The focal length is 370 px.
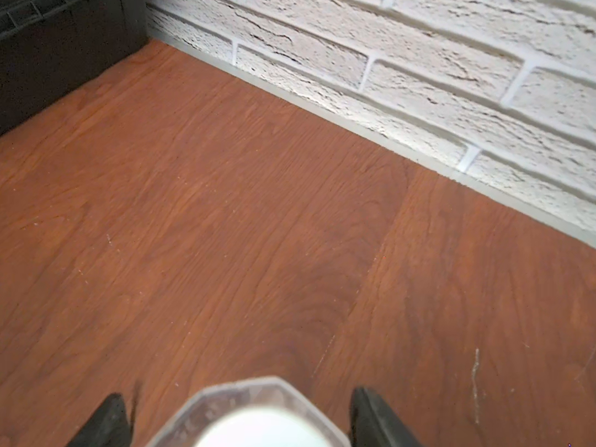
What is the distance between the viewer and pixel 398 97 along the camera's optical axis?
1.350 ft

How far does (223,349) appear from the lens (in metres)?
0.283

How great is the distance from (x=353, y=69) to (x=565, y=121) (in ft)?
0.643

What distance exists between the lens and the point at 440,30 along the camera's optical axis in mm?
354

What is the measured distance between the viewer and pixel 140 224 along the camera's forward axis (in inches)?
12.97

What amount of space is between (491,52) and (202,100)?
301 mm

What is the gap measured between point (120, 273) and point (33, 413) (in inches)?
4.24

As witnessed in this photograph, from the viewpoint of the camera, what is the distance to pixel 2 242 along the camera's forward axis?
296 millimetres

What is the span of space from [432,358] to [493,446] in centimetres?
6.0

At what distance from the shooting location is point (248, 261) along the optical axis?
1.079ft

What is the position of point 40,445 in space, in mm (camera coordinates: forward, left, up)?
(227, 169, -136)

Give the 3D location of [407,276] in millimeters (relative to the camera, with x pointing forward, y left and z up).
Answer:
(349, -93, -42)

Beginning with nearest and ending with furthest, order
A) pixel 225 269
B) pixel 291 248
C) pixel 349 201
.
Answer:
pixel 225 269
pixel 291 248
pixel 349 201

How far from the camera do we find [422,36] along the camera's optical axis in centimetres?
36.2

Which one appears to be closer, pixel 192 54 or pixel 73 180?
pixel 73 180

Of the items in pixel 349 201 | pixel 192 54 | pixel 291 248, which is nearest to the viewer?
pixel 291 248

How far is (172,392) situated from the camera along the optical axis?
26.0 centimetres

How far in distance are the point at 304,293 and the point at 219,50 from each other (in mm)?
329

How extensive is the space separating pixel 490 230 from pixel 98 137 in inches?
16.39

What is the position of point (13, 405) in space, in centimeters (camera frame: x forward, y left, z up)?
(23.6, 19.7, -11.8)

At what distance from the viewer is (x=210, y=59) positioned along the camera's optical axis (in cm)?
49.0

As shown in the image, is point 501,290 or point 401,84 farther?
point 401,84

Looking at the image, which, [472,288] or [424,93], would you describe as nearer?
[472,288]
